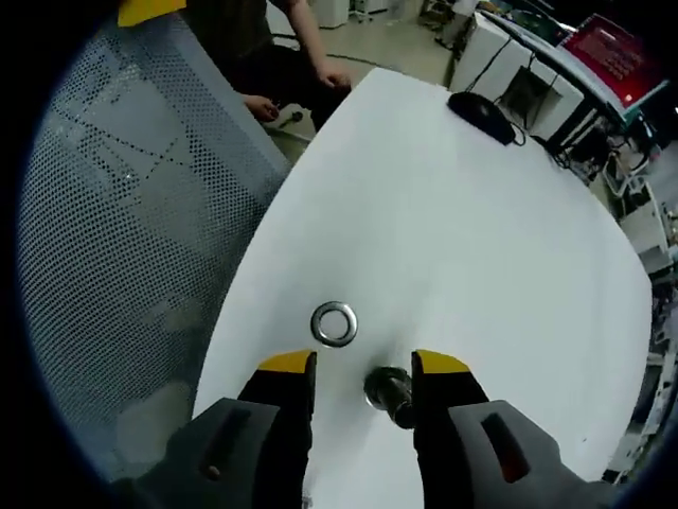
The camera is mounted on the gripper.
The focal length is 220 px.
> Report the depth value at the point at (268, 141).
That's 180 mm.
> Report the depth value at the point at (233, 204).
That's 179 mm.
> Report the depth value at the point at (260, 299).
That's 172 mm.
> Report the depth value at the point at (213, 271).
That's 185 mm.
